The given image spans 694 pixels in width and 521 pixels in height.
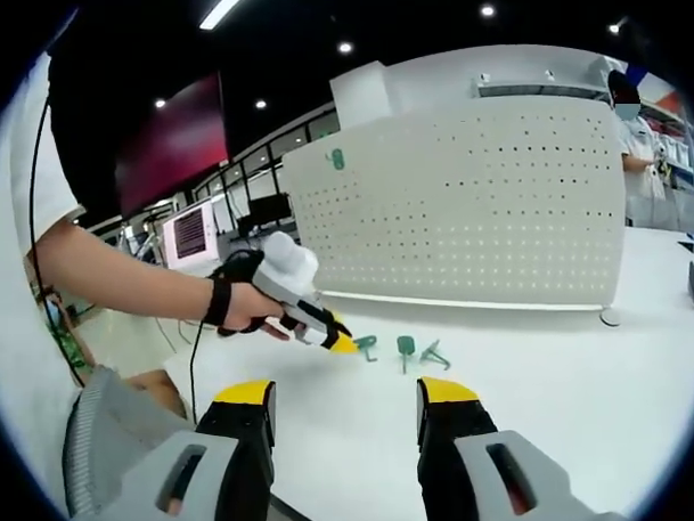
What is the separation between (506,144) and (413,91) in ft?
8.986

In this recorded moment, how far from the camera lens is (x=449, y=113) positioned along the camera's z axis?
317 millimetres

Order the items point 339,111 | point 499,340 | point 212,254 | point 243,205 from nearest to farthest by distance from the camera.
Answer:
point 499,340
point 212,254
point 339,111
point 243,205

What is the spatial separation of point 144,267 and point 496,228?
503mm

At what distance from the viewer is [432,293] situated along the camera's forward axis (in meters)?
0.457

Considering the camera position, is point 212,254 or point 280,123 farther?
point 280,123

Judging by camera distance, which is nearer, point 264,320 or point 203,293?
point 203,293

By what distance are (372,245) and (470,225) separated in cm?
20.5

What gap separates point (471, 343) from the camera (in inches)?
12.61

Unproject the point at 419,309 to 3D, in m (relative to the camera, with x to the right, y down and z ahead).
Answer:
(0.144, 0.096, 0.455)

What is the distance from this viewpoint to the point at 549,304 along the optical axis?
0.321 meters

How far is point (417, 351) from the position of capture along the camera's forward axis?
0.338 m

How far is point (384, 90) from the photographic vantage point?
2.229m

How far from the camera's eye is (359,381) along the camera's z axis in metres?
0.306

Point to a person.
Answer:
(637, 124)

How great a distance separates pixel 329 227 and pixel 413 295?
236 millimetres

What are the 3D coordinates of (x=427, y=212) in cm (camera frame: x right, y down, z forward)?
(14.3, -8.6, 40.6)

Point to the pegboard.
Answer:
[479,204]

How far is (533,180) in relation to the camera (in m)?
0.281
